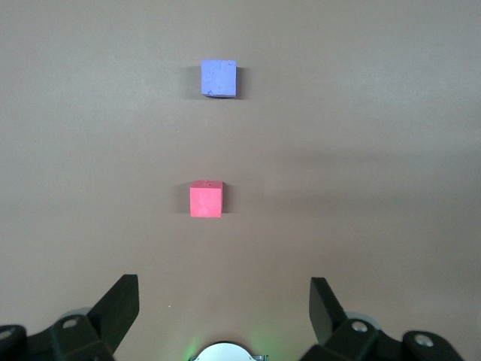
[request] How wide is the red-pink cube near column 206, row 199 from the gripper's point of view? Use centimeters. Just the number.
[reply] 6.4
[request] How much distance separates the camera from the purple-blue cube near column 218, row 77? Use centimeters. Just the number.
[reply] 51.4
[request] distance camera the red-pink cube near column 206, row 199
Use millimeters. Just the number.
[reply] 564
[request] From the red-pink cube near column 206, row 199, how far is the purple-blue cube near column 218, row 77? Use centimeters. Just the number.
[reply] 22.5
